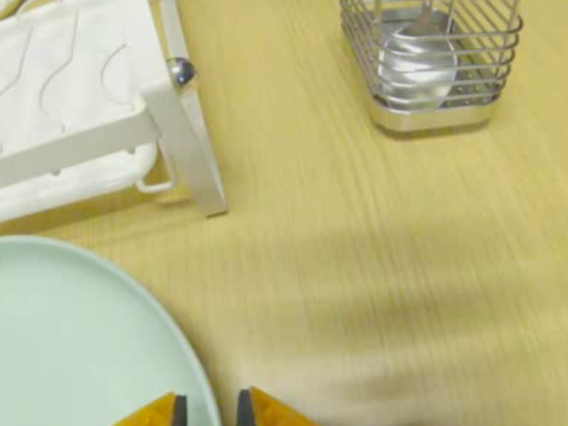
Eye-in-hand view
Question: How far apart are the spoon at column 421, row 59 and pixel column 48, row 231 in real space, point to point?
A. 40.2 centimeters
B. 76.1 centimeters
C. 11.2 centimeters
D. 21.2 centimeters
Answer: D.

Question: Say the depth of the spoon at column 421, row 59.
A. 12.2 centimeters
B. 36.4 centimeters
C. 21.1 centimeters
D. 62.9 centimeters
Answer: C.

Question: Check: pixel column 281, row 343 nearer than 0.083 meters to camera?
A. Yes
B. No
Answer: B.

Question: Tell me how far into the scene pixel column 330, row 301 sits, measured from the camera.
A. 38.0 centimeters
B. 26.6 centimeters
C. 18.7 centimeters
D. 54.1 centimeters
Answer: C.

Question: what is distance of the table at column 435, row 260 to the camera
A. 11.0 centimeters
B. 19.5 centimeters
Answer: B.

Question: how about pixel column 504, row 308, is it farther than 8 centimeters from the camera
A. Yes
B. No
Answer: A.

